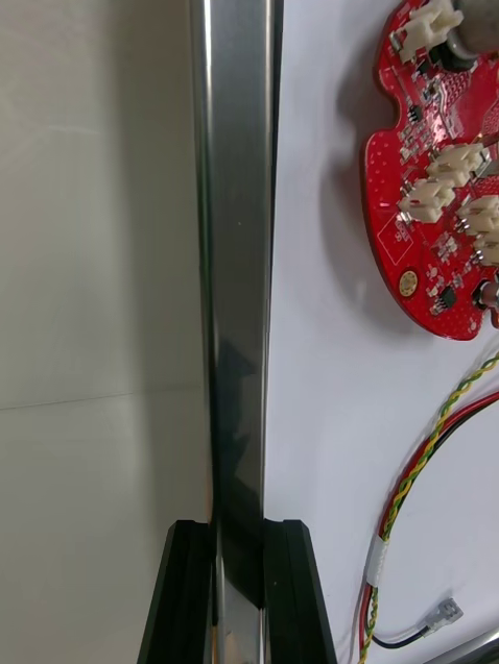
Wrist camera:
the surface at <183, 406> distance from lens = 13.1 cm
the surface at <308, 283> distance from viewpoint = 12.8 cm
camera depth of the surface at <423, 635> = 23.8 cm
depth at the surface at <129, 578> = 15.1 cm
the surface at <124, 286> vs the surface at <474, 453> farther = the surface at <474, 453>
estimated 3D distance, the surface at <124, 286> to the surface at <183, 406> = 4.3 cm
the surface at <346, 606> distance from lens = 20.2 cm
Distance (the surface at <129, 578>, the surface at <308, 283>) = 12.6 cm
